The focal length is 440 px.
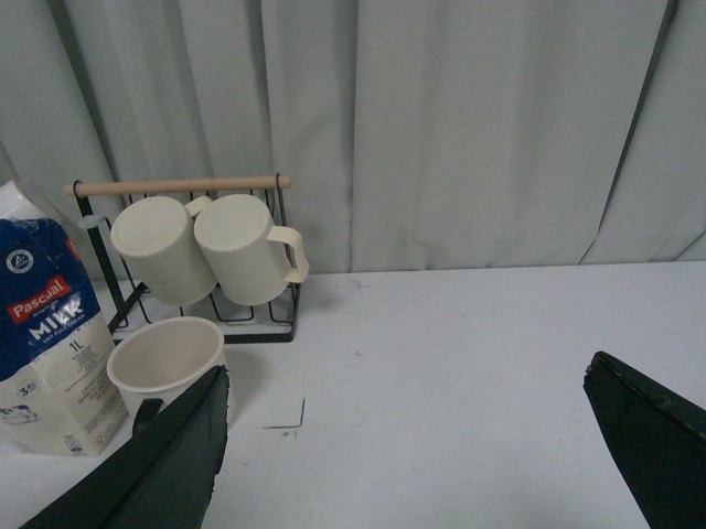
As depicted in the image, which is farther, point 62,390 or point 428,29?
point 428,29

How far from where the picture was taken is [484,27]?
44.5 centimetres

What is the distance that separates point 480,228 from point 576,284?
157mm

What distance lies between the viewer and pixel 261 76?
463mm

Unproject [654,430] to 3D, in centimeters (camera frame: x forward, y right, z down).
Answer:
(7.6, 5.2, 2.8)

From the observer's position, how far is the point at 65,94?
1.551 feet

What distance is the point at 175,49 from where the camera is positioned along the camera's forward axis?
45.9cm

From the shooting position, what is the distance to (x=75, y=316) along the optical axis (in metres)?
0.347

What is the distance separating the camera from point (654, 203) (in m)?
0.562

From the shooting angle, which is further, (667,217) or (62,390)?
(667,217)

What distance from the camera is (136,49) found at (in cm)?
44.8

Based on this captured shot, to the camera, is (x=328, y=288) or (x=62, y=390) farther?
(x=328, y=288)

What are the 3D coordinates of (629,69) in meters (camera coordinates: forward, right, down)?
(0.461, 0.292, -0.212)

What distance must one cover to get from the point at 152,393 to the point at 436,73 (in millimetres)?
413

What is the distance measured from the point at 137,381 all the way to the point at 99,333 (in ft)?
0.176

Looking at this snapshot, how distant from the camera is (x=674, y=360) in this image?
46.9 centimetres

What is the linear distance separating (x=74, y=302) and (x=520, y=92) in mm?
481
